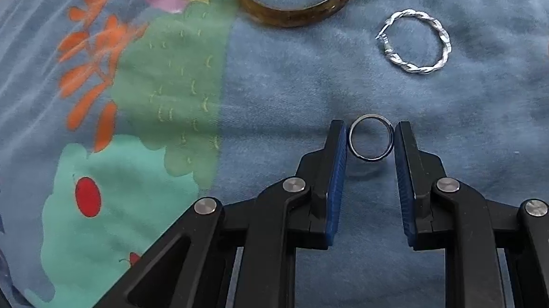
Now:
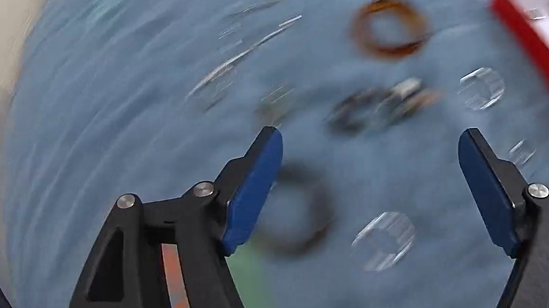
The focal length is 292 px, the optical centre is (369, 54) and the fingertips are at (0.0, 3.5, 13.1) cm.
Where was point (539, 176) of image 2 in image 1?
out of view
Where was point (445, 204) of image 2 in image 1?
[501, 17]
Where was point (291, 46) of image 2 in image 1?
out of view
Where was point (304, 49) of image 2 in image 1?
out of view
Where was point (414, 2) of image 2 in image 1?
out of view
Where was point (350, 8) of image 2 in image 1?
out of view
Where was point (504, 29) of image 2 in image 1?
out of view
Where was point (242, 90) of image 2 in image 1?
out of view
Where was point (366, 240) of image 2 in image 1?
[395, 27]
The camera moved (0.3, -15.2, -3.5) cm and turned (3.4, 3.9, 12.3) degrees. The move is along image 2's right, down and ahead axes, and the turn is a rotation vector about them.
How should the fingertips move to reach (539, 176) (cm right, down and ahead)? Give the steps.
Match in image 1: out of view, so can't triangulate
Depth: about 21.9 cm
Right of the camera: about 15.7 cm
Down from the camera: about 11.3 cm
Offset = (right, down, depth) - fingertips = (15.7, 11.3, 21.9) - (0.0, 3.5, 13.1) = (15.7, 7.8, 8.8) cm
Between the fingers? no
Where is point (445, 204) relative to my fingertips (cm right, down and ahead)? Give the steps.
Match in image 1: (501, 17)
Lens distortion: too large to triangulate
Depth: about 21.1 cm
Right of the camera: about 6.3 cm
Down from the camera: about 12.3 cm
Offset = (right, down, depth) - fingertips = (6.3, 12.3, 21.1) - (0.0, 3.5, 13.1) = (6.3, 8.8, 8.0) cm
Between the fingers? no
